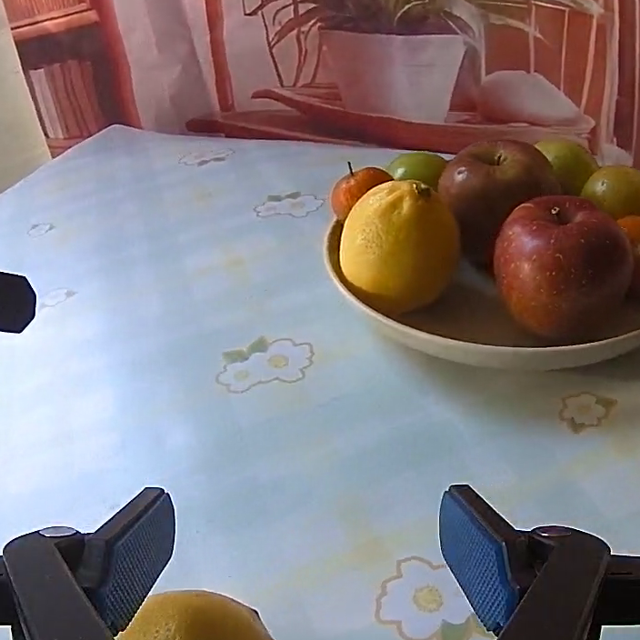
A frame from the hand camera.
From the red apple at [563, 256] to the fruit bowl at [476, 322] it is 66 millimeters.
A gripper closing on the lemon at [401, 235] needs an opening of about 55 millimeters.
